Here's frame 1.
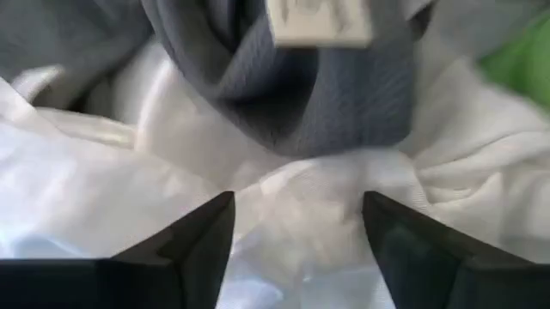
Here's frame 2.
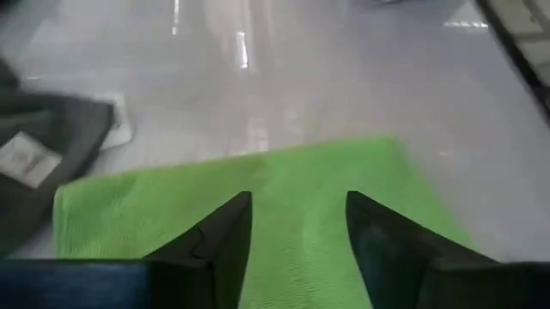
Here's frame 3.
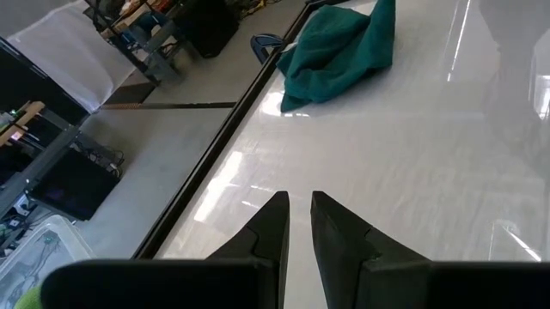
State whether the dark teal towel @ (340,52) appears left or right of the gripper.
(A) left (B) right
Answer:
B
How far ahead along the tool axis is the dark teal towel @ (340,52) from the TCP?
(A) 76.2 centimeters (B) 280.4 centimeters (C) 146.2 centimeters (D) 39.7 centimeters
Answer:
D
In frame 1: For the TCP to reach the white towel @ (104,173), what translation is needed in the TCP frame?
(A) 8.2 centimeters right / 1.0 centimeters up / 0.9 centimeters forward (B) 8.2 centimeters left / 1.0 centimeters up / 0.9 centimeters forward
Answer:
B
